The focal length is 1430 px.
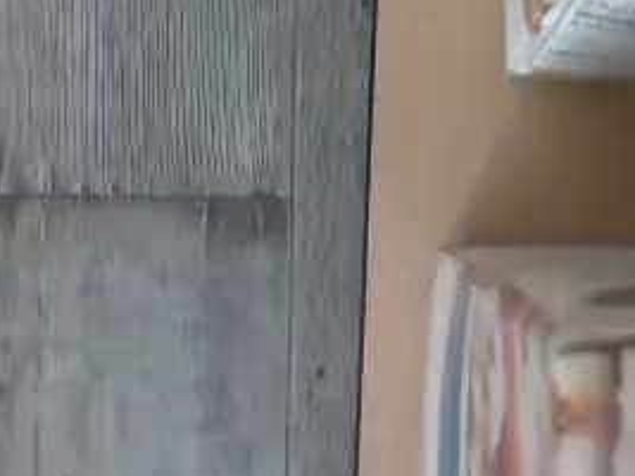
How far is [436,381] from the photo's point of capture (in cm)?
26.7

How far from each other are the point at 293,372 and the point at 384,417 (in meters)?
0.082

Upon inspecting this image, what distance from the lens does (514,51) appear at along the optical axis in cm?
27.5

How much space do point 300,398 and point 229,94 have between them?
84 mm

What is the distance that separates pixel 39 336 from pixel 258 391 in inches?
2.34

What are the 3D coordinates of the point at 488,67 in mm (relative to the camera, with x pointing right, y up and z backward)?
(37, 37, -306)

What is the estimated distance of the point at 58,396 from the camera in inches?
15.65

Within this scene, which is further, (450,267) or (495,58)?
(495,58)

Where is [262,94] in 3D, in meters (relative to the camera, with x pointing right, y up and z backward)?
(-0.015, 0.039, -0.391)

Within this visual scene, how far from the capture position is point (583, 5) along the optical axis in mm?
186

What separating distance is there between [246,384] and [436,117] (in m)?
0.115

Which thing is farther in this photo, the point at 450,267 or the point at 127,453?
the point at 127,453

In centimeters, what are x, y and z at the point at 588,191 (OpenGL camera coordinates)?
(5.8, 1.0, -30.3)

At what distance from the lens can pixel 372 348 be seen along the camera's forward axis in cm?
31.2

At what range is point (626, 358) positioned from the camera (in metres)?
0.107

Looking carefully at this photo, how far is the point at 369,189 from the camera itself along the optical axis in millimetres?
312

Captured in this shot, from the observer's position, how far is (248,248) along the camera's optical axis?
0.392 meters

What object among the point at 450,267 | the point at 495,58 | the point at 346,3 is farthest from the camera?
the point at 346,3

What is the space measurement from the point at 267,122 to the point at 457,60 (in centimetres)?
9.5

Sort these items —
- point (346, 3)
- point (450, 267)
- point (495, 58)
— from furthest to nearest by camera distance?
point (346, 3)
point (495, 58)
point (450, 267)

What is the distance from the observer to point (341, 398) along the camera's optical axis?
38.9 cm
